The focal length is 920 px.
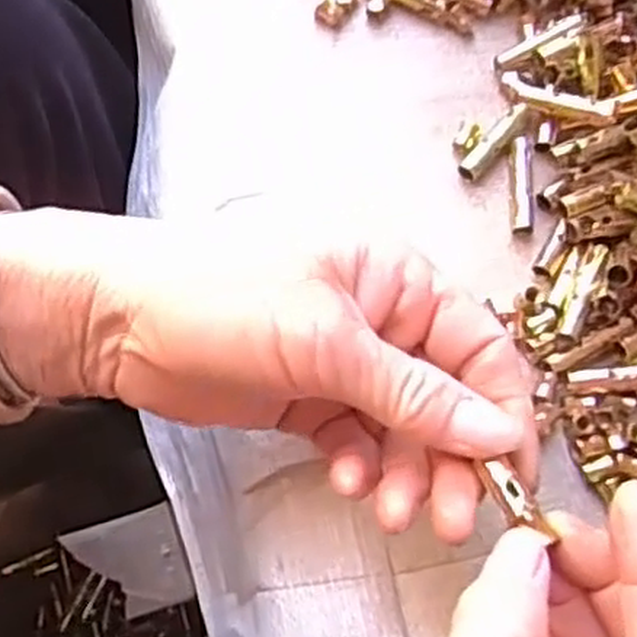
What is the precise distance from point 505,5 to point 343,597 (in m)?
0.25

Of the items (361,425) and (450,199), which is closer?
(361,425)

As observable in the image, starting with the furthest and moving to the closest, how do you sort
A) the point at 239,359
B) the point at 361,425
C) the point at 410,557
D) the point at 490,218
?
1. the point at 490,218
2. the point at 410,557
3. the point at 361,425
4. the point at 239,359

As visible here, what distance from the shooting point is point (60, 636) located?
60.9 centimetres

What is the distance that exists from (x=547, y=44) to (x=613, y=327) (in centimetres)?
12.1

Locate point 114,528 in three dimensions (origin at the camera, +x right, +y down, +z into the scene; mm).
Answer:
(-78, 80, 357)

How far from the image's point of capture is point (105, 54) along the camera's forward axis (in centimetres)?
39.3

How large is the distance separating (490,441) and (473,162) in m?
0.15

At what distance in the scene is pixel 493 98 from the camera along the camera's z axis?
1.229ft

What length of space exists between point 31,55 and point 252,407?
153 millimetres

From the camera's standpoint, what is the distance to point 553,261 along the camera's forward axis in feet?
1.15

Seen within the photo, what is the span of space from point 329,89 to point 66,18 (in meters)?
0.11

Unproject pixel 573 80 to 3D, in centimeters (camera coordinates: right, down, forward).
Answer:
(10.3, -9.6, 36.3)

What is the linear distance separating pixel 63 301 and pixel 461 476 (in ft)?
0.40

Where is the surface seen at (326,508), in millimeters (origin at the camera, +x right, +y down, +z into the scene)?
(3, 66, 322)

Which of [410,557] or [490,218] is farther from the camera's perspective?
[490,218]

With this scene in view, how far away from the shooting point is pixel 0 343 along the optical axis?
0.27 metres

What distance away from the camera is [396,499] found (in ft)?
0.83

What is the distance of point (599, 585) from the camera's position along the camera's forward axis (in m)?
0.24

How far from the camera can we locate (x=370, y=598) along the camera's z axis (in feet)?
1.02

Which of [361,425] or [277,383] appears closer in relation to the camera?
[277,383]

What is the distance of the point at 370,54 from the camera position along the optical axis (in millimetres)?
378

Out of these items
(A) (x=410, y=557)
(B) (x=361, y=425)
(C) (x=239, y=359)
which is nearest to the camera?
(C) (x=239, y=359)
